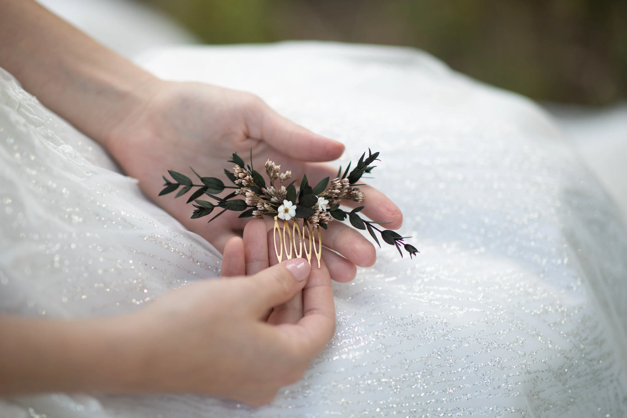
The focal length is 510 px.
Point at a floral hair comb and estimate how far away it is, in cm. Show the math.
Pixel: (286, 203)
Edges: (164, 185), (407, 237)
Size in the image = √((407 − 164)² + (237 − 185)²) = 249 px
Physical size ≈ 14.0 cm
Distance = focal length × physical size / size in the image = 510 × 14.0 / 249 = 28.7 cm
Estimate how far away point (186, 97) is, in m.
0.34
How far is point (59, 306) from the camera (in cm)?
22.9
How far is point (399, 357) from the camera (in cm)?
26.6
